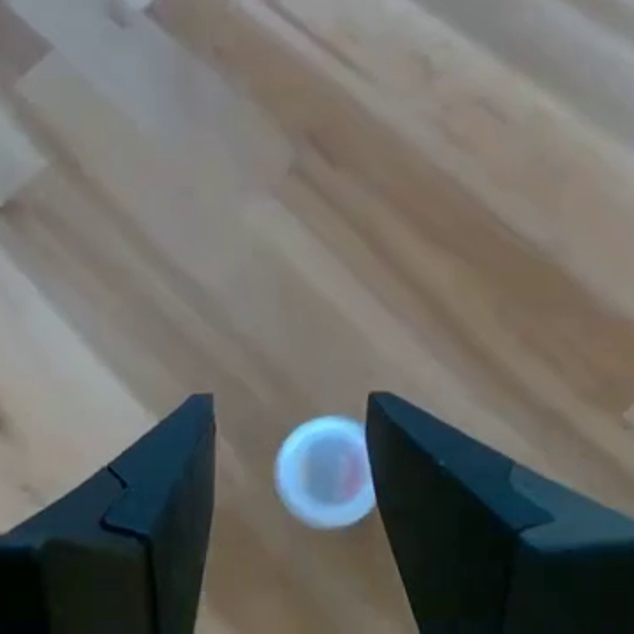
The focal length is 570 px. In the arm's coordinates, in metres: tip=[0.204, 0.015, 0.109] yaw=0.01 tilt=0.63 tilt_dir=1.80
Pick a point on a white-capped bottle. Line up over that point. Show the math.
White-capped bottle: pixel (324, 469)
Spot straight below the gripper: (315, 433)
Offset right in the picture: about 0.003 m
Offset up in the picture: about -0.010 m
Picture right, in the arm's axes = (cos(yaw), sin(yaw)) = (cos(0.01), sin(0.01)) = (1.000, 0.010)
Picture up, in the arm's axes = (-sin(yaw), cos(yaw)) = (-0.010, 1.000)
Move = offset right * picture right + offset up * picture up = 0.003 * (1.000, 0.010) + (-0.010) * (-0.010, 1.000) = (0.003, -0.010) m
Goal = tip + move = (0.204, 0.015) + (0.003, -0.010) = (0.207, 0.005) m
Distance to move = sqrt(0.003^2 + (-0.010)^2) = 0.010 m
Already lined up (within 0.02 m)? 0.010 < 0.02, so yes
